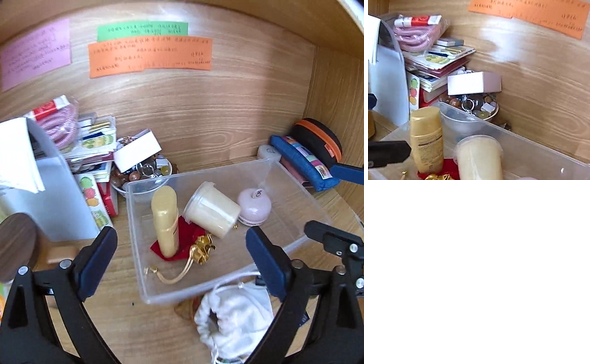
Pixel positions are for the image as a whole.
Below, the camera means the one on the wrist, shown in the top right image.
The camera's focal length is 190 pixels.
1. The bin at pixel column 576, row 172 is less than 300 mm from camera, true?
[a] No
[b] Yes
b
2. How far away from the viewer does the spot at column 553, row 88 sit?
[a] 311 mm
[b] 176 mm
a
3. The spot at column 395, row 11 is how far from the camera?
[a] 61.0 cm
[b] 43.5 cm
b
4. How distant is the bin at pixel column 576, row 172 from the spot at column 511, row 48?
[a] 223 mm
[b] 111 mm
a
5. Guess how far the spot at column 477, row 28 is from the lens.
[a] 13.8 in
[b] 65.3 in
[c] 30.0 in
a
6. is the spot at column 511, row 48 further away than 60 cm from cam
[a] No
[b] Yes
a
